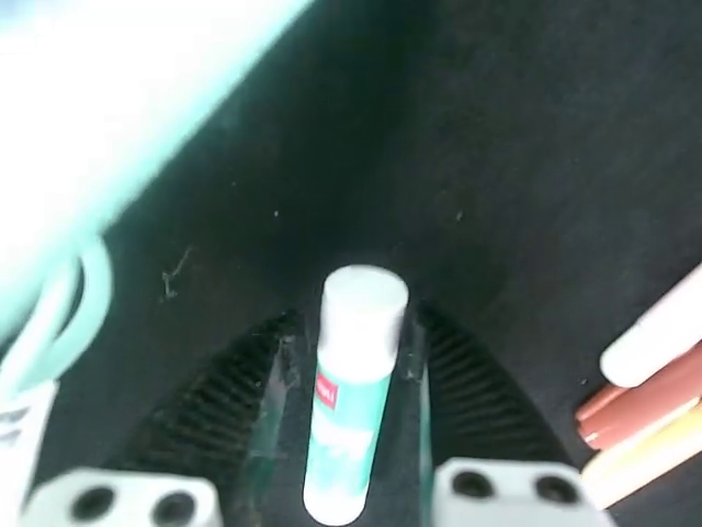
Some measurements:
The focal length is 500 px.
Out of the teal-and-white barrel at (x=352, y=374) and pixel (x=535, y=489), which is closer in?
Answer: Pixel (x=535, y=489)
Compare the depth of pixel (x=609, y=484) and the white pen at (x=658, y=329); which is closer to the camera?
Answer: The white pen at (x=658, y=329)
Does the yellow pencil at (x=647, y=450) sit beyond the 9 cm mark from the camera? Return a boolean.
Answer: True
Range to the reddish-brown pencil at (x=643, y=396)?
Answer: About 14.1 cm
Depth difference? pixel (x=452, y=55) vs. pixel (x=589, y=511).
Answer: About 3.1 cm
Answer this for the image: pixel (x=455, y=216) closer to the camera than pixel (x=75, y=447)? Return a boolean.
Answer: True
Tell me the distance between the yellow pencil at (x=647, y=450) and the reddish-brown pencil at (x=643, y=396).
Answer: About 2.1 cm
